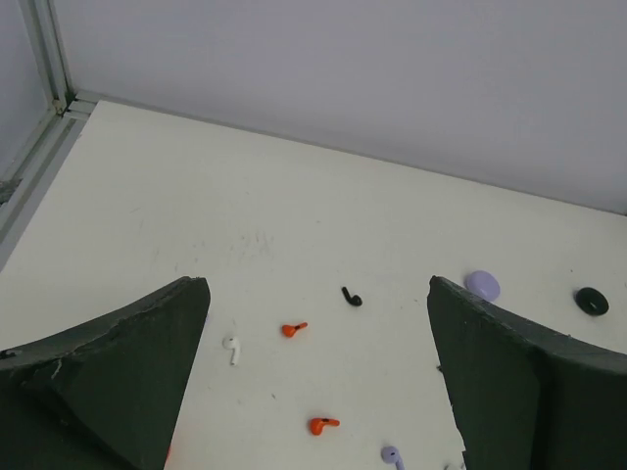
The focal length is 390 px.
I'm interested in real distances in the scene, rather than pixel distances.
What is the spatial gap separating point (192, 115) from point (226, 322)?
0.38m

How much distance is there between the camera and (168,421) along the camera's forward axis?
4.57 inches

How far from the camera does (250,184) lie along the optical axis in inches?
22.43

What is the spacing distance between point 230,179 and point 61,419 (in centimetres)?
51.7

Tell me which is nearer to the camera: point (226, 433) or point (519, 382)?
point (519, 382)

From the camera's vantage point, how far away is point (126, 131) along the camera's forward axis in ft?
1.85

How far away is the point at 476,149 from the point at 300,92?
347 mm

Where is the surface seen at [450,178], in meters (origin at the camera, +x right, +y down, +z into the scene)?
(0.260, -0.115, 0.730)

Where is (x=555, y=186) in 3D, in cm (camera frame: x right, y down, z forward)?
(50.6, -11.0, 79.5)

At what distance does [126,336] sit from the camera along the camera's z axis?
0.09 metres

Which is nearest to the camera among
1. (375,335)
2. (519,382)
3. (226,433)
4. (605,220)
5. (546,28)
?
(519,382)

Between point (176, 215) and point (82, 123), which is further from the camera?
point (82, 123)

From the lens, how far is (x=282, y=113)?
64.6cm

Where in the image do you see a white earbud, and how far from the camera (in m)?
[234,346], 0.410 m

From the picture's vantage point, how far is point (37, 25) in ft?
1.69

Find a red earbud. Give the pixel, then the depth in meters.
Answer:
(292,330), 0.437 meters

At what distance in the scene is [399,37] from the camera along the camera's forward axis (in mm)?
554

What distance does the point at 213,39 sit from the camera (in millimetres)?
550

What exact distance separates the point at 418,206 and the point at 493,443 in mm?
584
